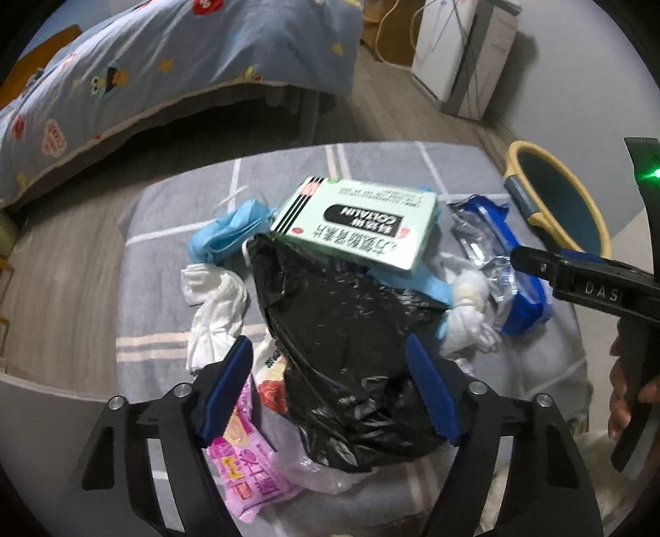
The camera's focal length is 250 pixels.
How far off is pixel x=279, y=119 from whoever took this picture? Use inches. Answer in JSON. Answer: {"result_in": 28}
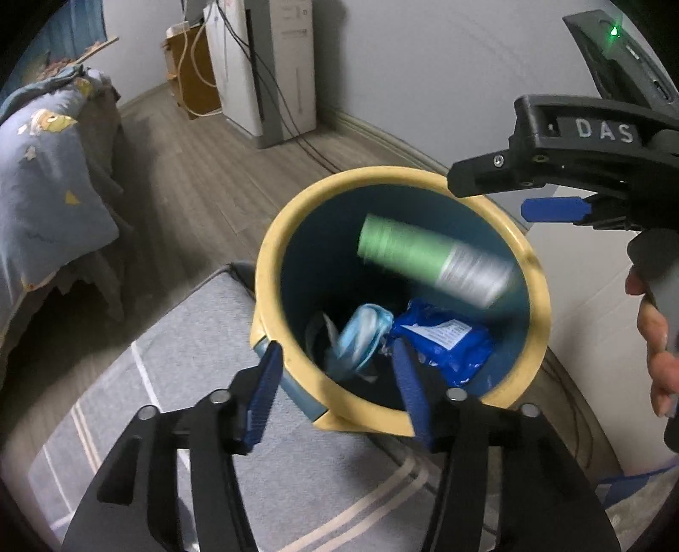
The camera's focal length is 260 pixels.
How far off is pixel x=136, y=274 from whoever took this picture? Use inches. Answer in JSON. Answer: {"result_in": 20}
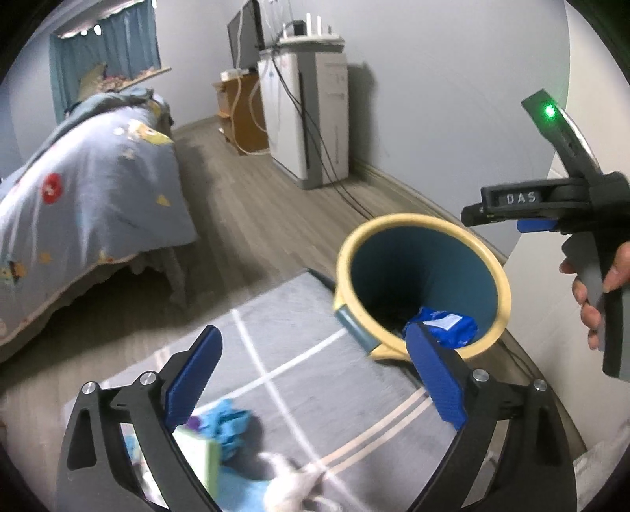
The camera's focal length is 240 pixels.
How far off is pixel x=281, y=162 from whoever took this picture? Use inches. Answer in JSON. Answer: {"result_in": 43}
